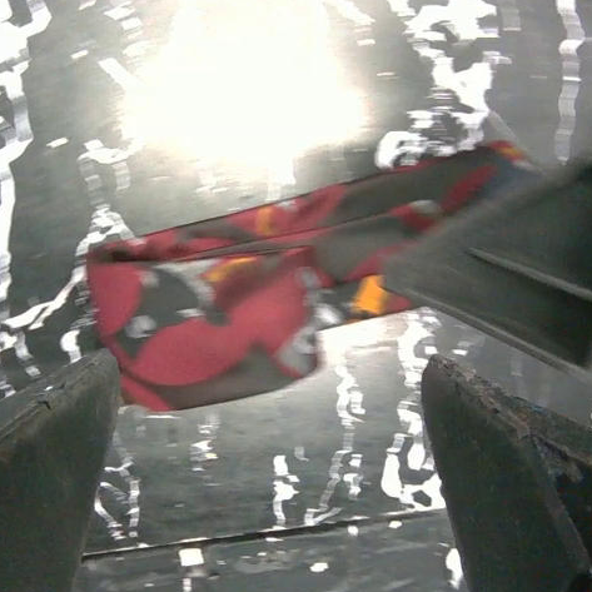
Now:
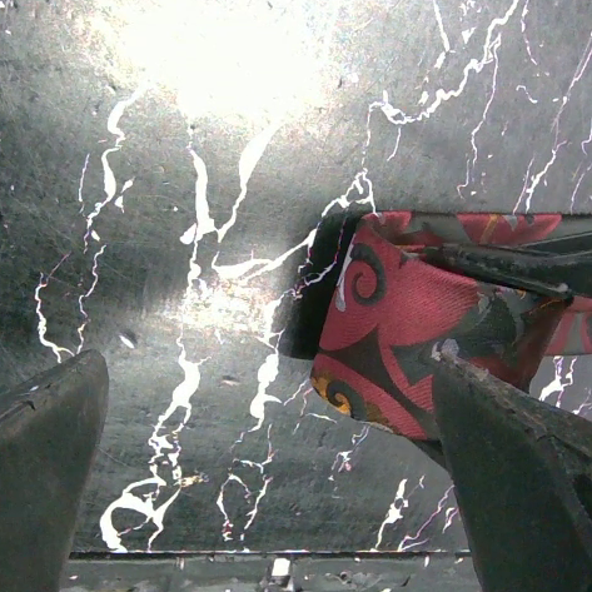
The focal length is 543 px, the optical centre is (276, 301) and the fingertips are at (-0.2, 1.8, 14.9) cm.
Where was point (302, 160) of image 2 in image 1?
[44, 218]
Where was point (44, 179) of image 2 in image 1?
out of view
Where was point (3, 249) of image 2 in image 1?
out of view
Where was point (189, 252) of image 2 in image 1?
out of view
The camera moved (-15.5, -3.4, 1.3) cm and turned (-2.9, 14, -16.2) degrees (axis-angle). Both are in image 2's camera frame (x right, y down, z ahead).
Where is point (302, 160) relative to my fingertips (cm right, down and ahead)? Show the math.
In image 1: (44, 218)
Lens distortion: small
Without the rotation = (44, 218) rotated by (2.9, -14, 16.2) degrees = (-93, 83)
Parallax in x = -93 - 302 = -395 px
Pixels from centre = -93 - 276 = -369 px
Depth = (focal length * move right - pixels from centre * move ahead) / parallax = (543 * (-15.5) - (-369) * 1.3) / (-395) = (-8416.5 - (-479.7)) / (-395) = -7936.8 / (-395) = 20.1 cm
Right of the camera = (x - centre x) * depth / focal length = (302 - 276) * 20.1 / 543 = 1.0 cm
Down from the camera = (y - centre y) * depth / focal length = (160 - 301) * 20.1 / 543 = -5.2 cm
From the fingertips = (right, down, depth) - fingertips = (1.0, -5.2, 20.1) - (-0.2, 1.8, 14.9) = (1.2, -7.0, 5.2) cm
Is that point where the fingertips would close? no
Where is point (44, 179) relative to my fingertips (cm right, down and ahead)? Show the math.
In image 1: out of view, so can't triangulate
Depth by eye ≈ 17.0 cm
Right of the camera = (x - centre x) * depth / focal length = (44 - 276) * 17.0 / 543 = -7.3 cm
Down from the camera = (y - centre y) * depth / focal length = (179 - 301) * 17.0 / 543 = -3.8 cm
From the fingertips = (right, down, depth) - fingertips = (-7.3, -3.8, 17.0) - (-0.2, 1.8, 14.9) = (-7.1, -5.6, 2.1) cm
Is that point where the fingertips would close? no
